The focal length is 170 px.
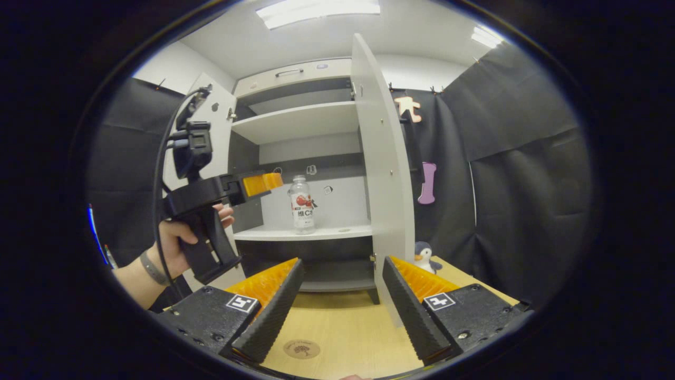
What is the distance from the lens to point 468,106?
28.55 inches

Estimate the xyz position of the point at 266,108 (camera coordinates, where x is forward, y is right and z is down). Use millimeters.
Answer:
(638, -335, -446)

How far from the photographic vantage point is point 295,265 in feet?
0.434

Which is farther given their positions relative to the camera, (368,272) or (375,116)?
(368,272)

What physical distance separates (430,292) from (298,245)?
2.490 feet

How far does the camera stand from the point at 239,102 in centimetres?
51.3

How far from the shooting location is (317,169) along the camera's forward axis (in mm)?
749

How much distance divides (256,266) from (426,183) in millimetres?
1062

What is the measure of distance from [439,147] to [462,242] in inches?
30.42

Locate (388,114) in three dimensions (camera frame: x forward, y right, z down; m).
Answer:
(0.215, 0.074, -0.132)

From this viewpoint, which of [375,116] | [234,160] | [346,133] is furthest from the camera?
[346,133]

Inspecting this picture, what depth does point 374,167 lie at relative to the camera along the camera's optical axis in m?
0.362

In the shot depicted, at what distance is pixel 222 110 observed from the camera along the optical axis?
413 millimetres

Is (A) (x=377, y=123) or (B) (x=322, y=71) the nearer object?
(A) (x=377, y=123)

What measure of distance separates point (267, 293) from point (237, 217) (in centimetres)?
57.6

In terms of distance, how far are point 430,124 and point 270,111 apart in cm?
98.7

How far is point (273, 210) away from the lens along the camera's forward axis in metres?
0.770

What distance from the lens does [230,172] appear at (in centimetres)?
51.8

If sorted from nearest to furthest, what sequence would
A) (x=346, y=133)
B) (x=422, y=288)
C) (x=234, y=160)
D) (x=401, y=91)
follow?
(x=422, y=288) < (x=234, y=160) < (x=346, y=133) < (x=401, y=91)

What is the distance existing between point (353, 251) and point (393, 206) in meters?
0.563

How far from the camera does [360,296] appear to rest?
1.758 ft

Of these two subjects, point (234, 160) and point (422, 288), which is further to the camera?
point (234, 160)

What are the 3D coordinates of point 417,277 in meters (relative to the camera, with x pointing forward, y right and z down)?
(0.100, 0.057, 0.069)
